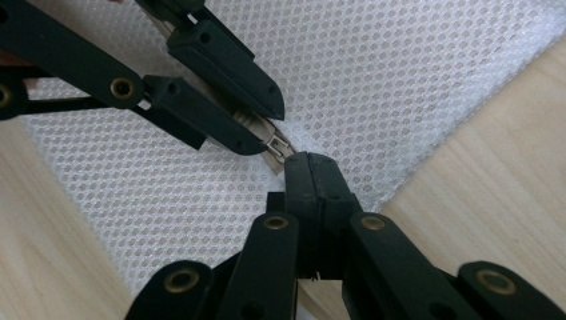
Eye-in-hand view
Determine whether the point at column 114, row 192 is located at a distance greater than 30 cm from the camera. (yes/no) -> no
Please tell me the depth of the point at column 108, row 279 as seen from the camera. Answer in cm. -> around 11.7 cm
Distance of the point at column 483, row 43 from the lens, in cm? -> around 11.3 cm
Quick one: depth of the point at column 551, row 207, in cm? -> around 10.5 cm
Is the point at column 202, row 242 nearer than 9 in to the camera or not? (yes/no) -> yes
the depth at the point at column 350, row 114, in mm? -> around 115 mm
